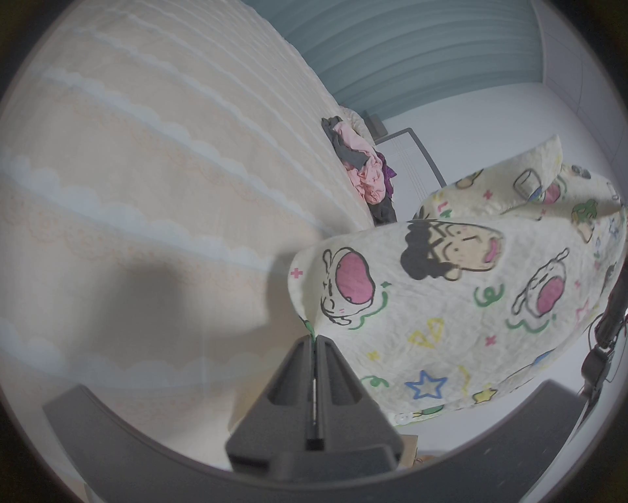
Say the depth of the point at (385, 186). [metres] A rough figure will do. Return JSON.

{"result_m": 0.57}

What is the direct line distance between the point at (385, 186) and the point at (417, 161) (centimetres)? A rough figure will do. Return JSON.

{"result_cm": 82}

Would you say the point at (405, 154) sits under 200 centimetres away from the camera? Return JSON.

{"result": true}

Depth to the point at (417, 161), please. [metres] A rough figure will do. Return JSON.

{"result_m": 1.05}

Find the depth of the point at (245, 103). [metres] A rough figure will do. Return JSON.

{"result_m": 0.15}

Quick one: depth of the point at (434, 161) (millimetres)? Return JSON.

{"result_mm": 993}

